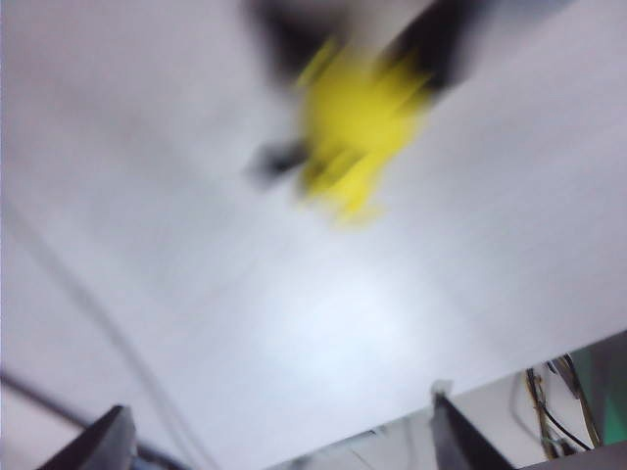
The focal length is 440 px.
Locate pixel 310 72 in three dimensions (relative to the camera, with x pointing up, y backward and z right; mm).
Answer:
(54, -146, -4)

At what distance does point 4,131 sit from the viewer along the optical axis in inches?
6.72

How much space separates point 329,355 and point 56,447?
7.90 inches

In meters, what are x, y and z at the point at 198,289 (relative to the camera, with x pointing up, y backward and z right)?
(-0.024, -0.199, -0.055)

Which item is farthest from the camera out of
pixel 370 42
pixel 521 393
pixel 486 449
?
pixel 521 393

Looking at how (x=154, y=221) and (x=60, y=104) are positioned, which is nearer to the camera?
(x=60, y=104)

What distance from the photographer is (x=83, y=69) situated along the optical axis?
0.155m

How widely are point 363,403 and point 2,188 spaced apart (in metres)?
0.189

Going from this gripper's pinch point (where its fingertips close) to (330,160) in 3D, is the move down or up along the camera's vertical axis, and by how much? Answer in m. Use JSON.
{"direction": "up", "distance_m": 0.061}

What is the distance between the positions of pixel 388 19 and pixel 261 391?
180 mm

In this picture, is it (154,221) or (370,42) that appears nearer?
(370,42)

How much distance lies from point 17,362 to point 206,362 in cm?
10.8

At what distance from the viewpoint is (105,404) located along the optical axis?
0.820 feet

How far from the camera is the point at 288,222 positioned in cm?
17.6

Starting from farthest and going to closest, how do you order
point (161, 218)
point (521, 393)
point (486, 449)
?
point (521, 393) > point (161, 218) > point (486, 449)

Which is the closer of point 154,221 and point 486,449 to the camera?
point 486,449

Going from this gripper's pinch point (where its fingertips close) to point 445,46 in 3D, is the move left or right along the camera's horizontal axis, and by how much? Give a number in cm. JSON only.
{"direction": "right", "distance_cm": 4.0}

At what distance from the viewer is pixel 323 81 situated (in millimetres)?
130

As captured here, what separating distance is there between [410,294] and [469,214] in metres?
0.042

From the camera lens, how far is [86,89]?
15.8 centimetres

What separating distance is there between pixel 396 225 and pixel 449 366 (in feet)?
0.256

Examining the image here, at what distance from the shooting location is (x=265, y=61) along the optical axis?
0.480 feet

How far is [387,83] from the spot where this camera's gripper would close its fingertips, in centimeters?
8.9

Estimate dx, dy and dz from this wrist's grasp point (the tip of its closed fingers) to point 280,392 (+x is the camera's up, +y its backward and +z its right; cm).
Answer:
(-4.2, -13.3, -1.2)

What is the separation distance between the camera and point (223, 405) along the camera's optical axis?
0.238 m

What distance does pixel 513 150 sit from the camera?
0.151 meters

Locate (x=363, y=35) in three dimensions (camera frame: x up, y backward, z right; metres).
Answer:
(0.062, -0.139, 0.013)
